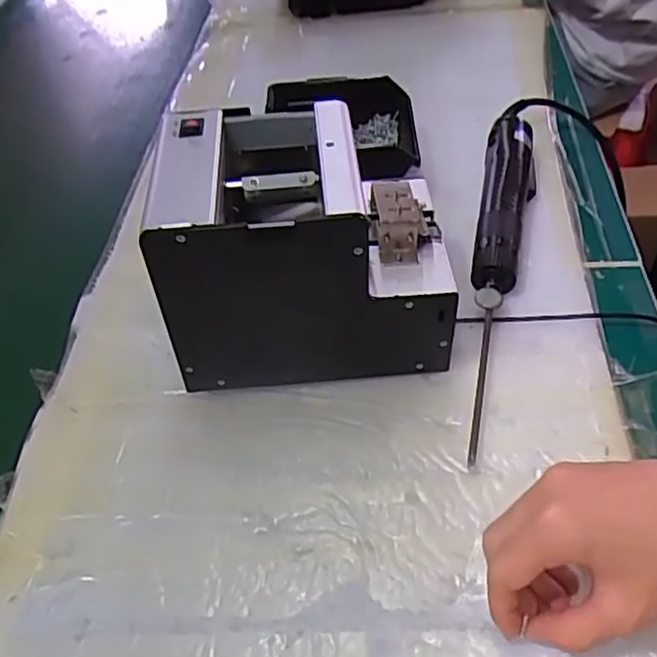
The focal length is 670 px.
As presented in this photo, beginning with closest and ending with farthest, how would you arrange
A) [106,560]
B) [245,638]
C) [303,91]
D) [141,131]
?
[245,638], [106,560], [303,91], [141,131]

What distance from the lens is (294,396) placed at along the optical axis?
1.498 feet

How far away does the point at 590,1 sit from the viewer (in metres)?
1.059

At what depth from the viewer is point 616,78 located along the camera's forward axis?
1.147 metres

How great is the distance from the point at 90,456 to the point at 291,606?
170 mm

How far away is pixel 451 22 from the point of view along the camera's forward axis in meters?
0.838

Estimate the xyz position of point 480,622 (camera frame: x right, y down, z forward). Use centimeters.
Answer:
(7.9, 15.2, 34.6)

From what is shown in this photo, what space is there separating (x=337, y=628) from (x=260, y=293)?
188 mm

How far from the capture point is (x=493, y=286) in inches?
19.18

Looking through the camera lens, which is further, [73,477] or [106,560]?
[73,477]

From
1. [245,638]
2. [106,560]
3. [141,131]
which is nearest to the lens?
[245,638]

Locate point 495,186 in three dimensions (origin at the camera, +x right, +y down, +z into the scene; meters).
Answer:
(0.135, -0.115, 0.541)

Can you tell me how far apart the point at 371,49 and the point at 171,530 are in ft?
2.193

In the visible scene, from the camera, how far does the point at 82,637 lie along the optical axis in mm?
359

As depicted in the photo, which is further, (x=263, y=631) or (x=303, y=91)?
(x=303, y=91)

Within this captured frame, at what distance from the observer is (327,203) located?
14.37 inches

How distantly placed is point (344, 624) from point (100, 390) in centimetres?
23.7

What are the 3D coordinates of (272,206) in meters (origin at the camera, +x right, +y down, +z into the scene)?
(-0.038, -0.083, 0.457)

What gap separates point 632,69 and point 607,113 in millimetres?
122

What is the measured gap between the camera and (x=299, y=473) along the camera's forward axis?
0.414 m

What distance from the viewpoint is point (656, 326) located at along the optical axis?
1.560 feet

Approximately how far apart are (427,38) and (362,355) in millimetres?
556

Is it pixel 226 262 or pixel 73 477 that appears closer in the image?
pixel 226 262
